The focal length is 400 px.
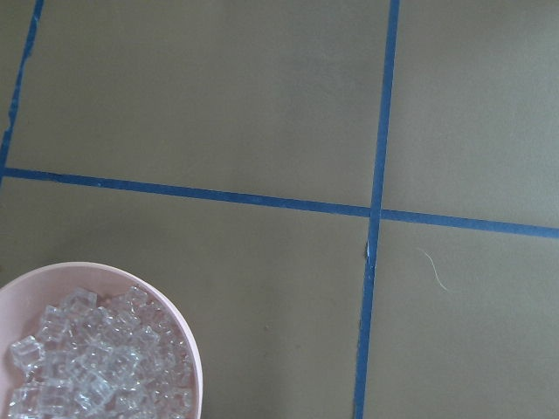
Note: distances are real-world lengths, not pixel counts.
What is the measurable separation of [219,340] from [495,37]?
1.397 feet

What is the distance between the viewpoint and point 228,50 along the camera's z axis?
442mm

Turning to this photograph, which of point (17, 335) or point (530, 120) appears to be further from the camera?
point (530, 120)

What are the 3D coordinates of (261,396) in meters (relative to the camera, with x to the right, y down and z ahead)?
(-0.018, 0.181, 0.388)

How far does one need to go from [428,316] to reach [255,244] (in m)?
0.182

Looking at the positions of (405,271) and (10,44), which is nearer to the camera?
(405,271)

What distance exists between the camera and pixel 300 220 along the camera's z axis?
41.1cm

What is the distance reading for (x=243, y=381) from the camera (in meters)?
0.390

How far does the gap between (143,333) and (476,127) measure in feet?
1.256

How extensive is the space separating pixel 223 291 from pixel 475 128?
12.09 inches

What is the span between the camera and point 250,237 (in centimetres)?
41.1

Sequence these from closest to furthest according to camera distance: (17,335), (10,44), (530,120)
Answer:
(17,335) < (530,120) < (10,44)

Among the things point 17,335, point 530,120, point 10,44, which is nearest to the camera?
point 17,335

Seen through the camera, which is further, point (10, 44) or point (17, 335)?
point (10, 44)

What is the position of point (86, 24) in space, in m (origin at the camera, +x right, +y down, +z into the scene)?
(-0.219, -0.209, 0.456)

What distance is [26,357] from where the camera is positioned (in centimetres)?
35.8

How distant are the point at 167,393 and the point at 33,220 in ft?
0.760

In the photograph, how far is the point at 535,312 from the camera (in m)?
0.387

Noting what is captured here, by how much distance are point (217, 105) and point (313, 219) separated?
0.160m

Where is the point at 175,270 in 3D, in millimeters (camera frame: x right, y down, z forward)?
(-107, 63, 410)

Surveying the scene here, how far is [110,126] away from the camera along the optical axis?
436mm

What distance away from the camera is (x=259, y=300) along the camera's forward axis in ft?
1.315

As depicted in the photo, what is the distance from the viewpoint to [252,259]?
1.336 feet
